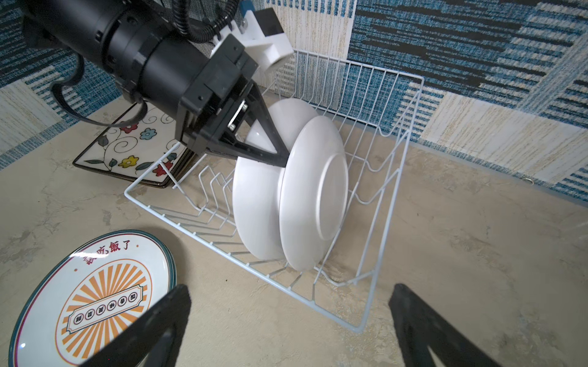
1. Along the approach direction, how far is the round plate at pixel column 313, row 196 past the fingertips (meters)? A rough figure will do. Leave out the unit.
0.14
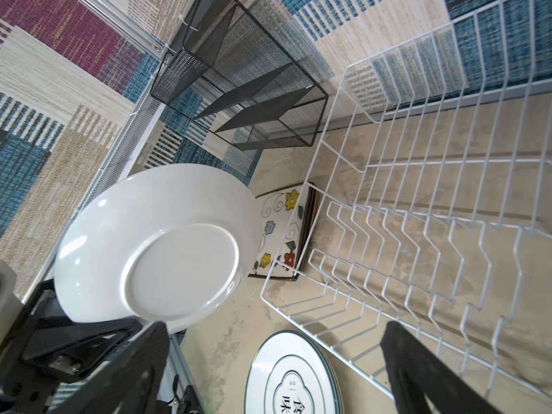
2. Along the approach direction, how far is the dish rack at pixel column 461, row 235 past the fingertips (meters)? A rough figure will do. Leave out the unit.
0.21
